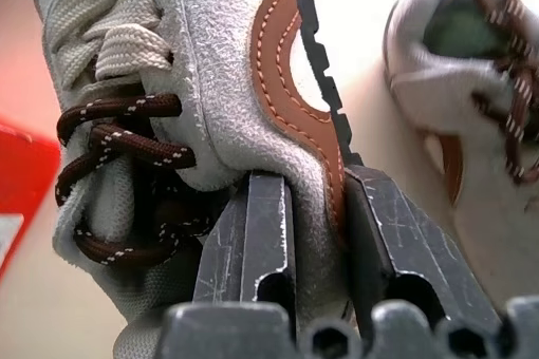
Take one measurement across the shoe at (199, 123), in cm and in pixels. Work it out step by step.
True size ~ 5.7 cm
Edge pixels: (61, 142), (328, 106)
Size in pixels = sqrt((328 - 61)**2 + (142 - 106)**2) = 269 px
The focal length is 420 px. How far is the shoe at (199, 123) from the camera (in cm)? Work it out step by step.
Depth = focal length * true size / size in pixels = 420 * 5.7 / 269 = 8.9 cm
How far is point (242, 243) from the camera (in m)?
0.06
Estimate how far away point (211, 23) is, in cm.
8.6
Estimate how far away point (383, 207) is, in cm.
7.2
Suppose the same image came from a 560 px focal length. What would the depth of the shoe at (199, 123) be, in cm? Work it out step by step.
Depth = focal length * true size / size in pixels = 560 * 5.7 / 269 = 11.9 cm
